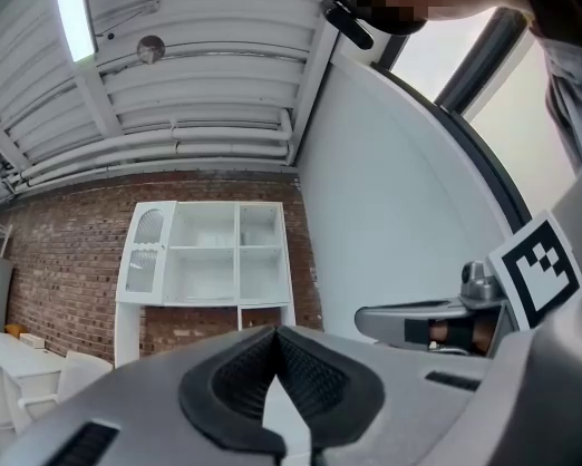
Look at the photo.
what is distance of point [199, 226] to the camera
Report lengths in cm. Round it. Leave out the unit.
113
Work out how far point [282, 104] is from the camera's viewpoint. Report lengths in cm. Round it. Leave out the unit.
139
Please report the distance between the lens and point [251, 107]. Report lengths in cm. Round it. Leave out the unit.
137
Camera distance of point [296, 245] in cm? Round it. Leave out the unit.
138
